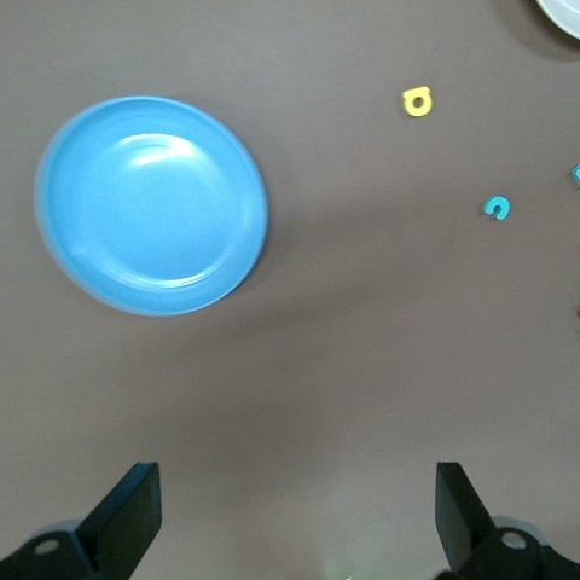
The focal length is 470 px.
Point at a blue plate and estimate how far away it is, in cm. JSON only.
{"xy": [151, 212], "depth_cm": 43.7}
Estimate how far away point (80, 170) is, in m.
0.413
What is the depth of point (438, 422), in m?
0.564
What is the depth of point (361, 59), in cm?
42.9
